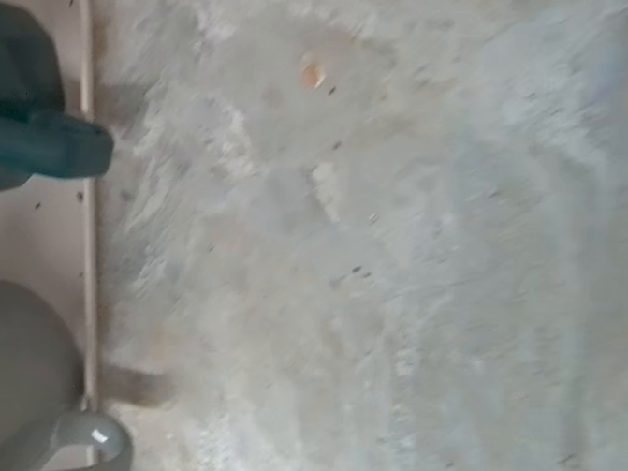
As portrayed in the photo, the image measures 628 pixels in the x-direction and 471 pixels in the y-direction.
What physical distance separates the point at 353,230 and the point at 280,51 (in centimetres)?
6.8

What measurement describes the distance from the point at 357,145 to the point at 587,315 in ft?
0.283

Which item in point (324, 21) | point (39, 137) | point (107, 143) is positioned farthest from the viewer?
point (324, 21)

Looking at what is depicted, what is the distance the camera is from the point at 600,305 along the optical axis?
25.5 centimetres

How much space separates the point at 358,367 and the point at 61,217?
0.429ft

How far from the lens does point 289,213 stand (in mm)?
256

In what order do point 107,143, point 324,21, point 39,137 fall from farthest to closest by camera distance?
point 324,21 > point 107,143 > point 39,137

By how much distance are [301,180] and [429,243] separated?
0.047 metres

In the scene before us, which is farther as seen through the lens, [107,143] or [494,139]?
[494,139]

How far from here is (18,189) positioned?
0.259m

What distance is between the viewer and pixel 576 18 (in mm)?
239

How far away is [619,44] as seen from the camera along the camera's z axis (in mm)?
240

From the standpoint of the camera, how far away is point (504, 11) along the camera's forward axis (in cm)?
24.0

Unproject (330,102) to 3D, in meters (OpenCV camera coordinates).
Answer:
(0.004, -0.046, 0.248)

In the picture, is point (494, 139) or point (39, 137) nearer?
point (39, 137)

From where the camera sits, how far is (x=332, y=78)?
0.247 m

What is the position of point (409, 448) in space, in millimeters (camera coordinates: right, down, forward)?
(29, 72, 268)

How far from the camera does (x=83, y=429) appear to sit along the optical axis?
251mm

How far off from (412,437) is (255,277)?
0.247 ft

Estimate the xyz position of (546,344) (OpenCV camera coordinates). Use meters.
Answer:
(0.070, 0.032, 0.259)

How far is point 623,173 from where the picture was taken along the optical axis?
24.7 cm

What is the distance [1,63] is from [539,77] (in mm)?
183
